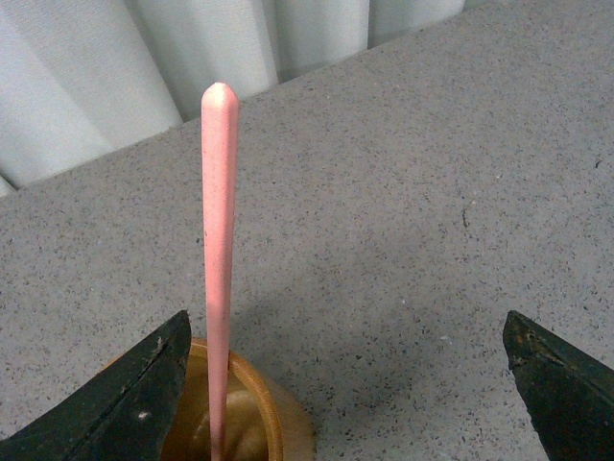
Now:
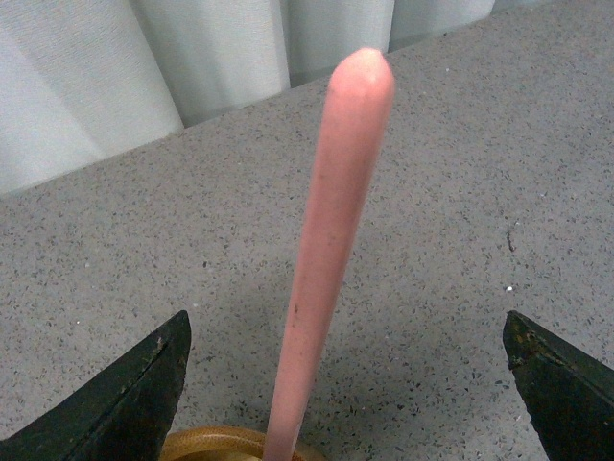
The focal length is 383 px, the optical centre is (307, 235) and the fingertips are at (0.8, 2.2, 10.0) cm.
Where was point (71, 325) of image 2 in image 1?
[86, 291]
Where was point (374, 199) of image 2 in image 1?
[346, 182]
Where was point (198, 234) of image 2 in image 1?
[192, 215]
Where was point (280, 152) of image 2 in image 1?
[266, 142]
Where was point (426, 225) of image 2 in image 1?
[391, 205]
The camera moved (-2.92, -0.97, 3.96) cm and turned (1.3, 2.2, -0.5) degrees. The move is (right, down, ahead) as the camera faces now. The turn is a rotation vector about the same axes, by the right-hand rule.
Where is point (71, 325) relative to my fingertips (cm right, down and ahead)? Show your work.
In image 1: (86, 291)
Lens distortion: small
Without the rotation = (86, 291) rotated by (-1.3, -2.2, 0.5) degrees = (65, 299)
Parallax in y = 299 - 325 = -26 px
Pixels from centre = 299 - 235 = 64 px
Depth = (focal length · move down - pixels from centre · move ahead) / parallax = (383 · (-0.97) - 64 · 3.96) / (-26) = (-371.51 - 253.44) / (-26) = -624.95 / (-26) = 24.0 cm
Right of the camera ≈ -15.0 cm
Down from the camera ≈ 5.7 cm
From the fingertips = (right, down, depth) - fingertips = (-15.0, 5.7, 24.0) - (0.8, 2.2, 10.0) = (-15.8, 3.5, 14.0) cm
Between the fingers? no
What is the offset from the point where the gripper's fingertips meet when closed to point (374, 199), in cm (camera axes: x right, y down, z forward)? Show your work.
In image 1: (346, 182)
Lens distortion: small
Without the rotation = (346, 182) rotated by (-1.3, -2.2, 0.5) degrees = (332, 191)
Parallax in x = 332 - 374 = -42 px
Pixels from centre = 332 - 307 = 25 px
Depth = (focal length · move right - pixels from centre · move ahead) / parallax = (383 · (-2.92) - 25 · 3.96) / (-42) = (-1118.36 - 99) / (-42) = -1217.36 / (-42) = 29.0 cm
Right of the camera = (x - centre x) · depth / focal length = (374 - 307) · 29.0 / 383 = 5.1 cm
Down from the camera = (y - centre y) · depth / focal length = (199 - 235) · 29.0 / 383 = -2.7 cm
From the fingertips = (right, down, depth) - fingertips = (5.1, -2.7, 29.0) - (0.8, 2.2, 10.0) = (4.3, -4.9, 19.0) cm
Between the fingers? no
